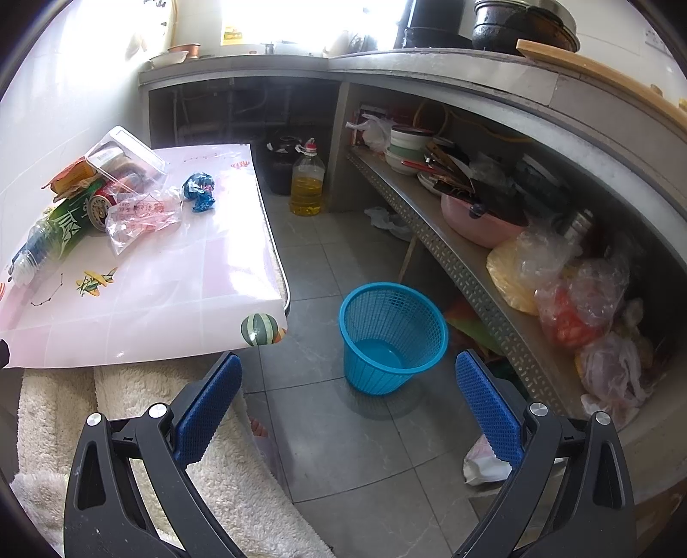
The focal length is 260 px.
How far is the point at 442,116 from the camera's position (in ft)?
3.399

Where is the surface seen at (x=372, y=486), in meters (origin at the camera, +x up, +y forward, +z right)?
(-0.477, 0.488, 0.050)

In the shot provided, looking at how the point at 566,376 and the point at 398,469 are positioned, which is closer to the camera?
the point at 566,376

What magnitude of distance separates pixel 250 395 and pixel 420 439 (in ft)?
1.500

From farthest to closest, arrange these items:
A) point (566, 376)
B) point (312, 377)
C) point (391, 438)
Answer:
point (312, 377) > point (391, 438) > point (566, 376)

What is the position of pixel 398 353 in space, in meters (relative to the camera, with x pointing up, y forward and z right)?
(-0.201, 0.735, 0.137)

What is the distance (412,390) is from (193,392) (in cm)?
71.2

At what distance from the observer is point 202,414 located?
0.069 meters

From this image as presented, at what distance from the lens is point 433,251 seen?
0.621 meters

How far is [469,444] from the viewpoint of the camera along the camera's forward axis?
0.579 metres

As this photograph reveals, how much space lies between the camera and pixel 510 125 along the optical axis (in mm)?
312

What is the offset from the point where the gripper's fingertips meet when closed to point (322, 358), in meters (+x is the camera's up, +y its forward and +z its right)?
(-0.174, 0.600, -0.082)

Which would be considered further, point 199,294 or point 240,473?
point 199,294

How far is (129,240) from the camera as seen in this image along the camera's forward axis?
9.52 inches

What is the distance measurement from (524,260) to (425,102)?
3.108 feet

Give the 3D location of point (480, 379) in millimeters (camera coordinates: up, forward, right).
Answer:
(-35, 85, 48)

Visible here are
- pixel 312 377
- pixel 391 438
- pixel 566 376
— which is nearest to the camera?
pixel 566 376

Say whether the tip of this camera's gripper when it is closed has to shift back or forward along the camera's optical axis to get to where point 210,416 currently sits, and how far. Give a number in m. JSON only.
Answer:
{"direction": "back", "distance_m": 0.056}

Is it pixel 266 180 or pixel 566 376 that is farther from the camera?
pixel 266 180

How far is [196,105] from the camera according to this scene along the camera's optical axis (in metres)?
1.129

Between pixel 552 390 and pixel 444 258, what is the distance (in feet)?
1.225

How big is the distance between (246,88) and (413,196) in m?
1.077

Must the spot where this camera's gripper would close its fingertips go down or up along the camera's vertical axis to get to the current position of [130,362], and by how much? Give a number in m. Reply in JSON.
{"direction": "down", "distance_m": 0.026}

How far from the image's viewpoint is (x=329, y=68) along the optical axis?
0.898m

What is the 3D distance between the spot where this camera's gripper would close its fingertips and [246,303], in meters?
0.128

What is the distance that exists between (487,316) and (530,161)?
0.504m

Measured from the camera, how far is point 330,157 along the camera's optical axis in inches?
46.48
